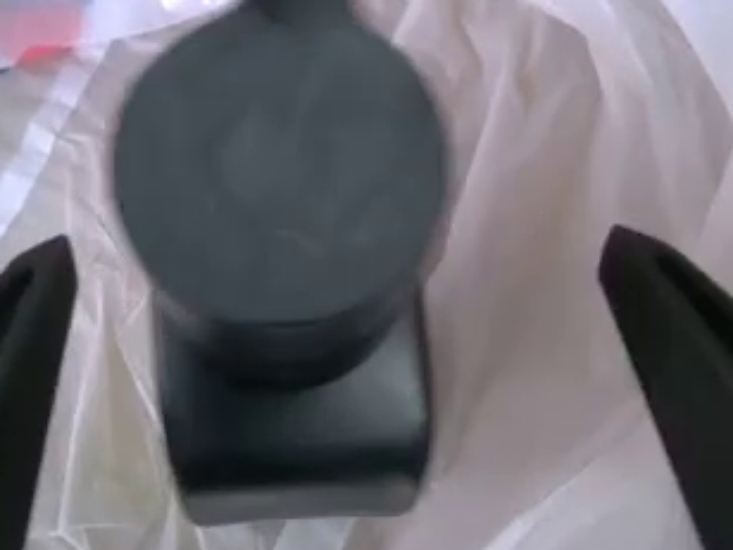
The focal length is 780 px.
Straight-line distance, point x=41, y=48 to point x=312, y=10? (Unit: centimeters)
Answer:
~16.2 centimeters
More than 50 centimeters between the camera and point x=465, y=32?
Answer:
No
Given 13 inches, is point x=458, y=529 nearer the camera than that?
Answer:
Yes
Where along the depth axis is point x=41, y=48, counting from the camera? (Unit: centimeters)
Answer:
Roughly 20.6 centimeters.
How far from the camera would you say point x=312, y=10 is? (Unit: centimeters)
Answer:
7.2 centimeters from the camera.
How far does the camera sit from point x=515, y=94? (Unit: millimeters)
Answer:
The depth is 205 millimeters.
